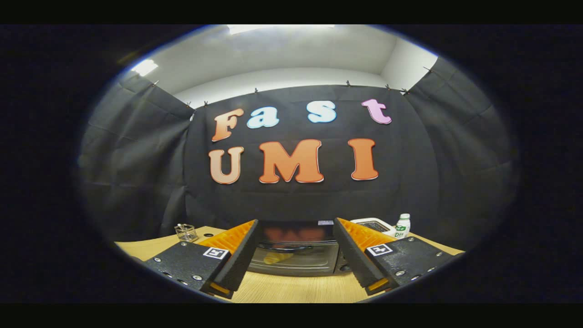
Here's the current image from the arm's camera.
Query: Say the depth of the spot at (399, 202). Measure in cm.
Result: Maybe 75.6 centimeters.
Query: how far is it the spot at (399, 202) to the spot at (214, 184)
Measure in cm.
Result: Estimated: 124.0 centimeters.
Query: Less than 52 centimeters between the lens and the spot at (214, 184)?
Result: nope
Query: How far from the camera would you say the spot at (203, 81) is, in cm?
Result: Approximately 204.6 centimeters.
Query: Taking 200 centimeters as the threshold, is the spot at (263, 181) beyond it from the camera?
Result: nope
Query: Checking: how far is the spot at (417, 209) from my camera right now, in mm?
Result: About 703 millimeters from the camera.
